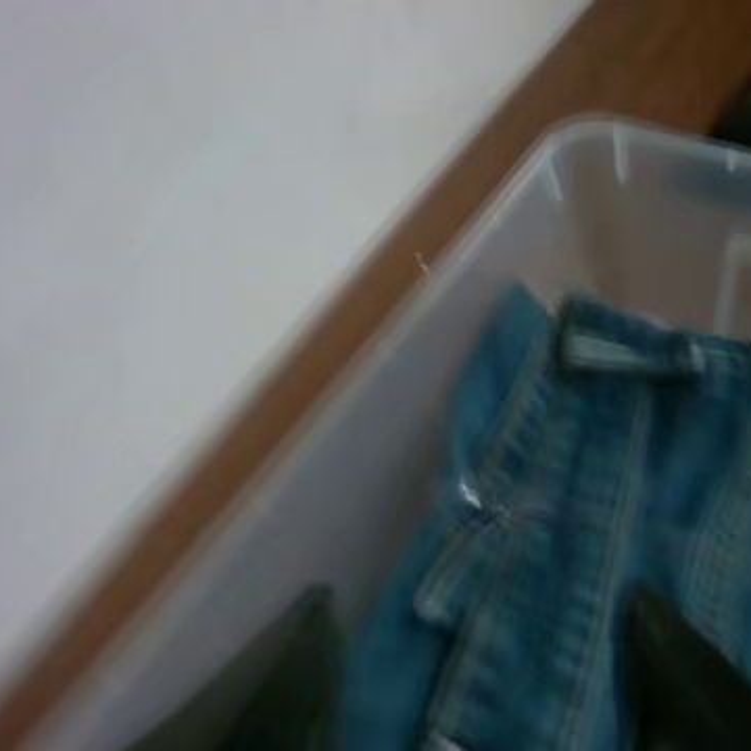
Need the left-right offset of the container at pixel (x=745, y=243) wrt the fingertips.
right: 13 centimeters
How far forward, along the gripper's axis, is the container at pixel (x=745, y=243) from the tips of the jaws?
24 centimeters
